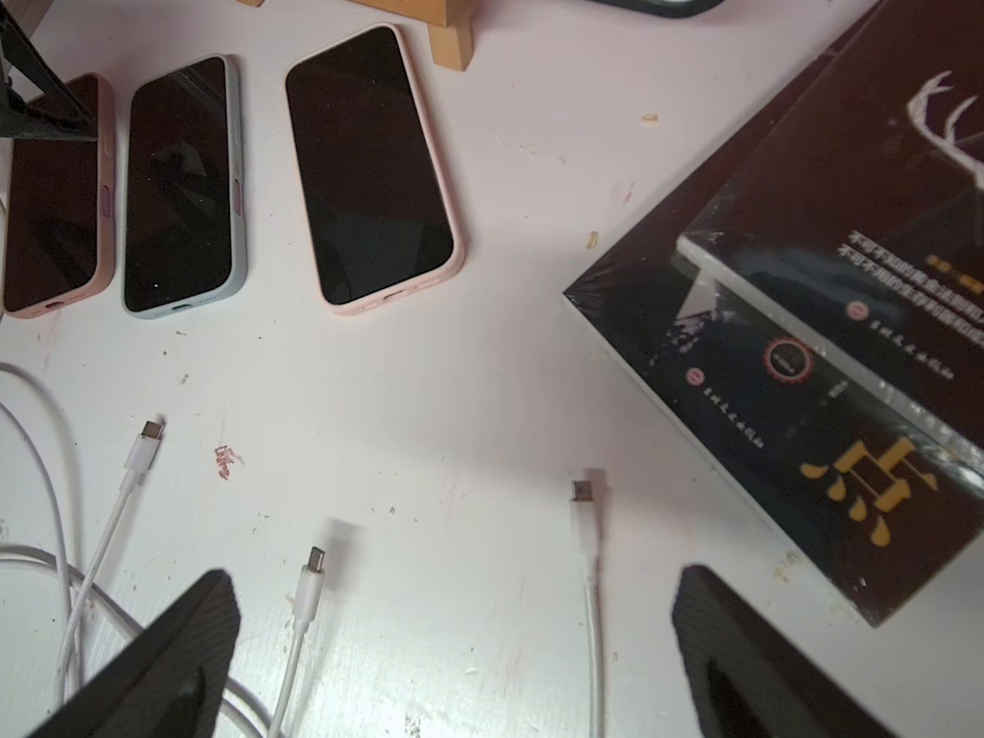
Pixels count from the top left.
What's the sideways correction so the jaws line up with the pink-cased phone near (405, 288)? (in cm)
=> About 2.2 cm left.
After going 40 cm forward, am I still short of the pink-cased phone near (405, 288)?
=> no
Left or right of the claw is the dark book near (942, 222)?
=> Right, that's it.
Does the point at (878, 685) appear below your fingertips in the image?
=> Yes.
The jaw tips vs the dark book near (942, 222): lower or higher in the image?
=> The jaw tips are lower in the image.
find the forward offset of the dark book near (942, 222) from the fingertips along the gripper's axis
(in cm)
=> 10.5 cm.
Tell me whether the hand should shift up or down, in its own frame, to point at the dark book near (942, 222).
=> You'd move up.
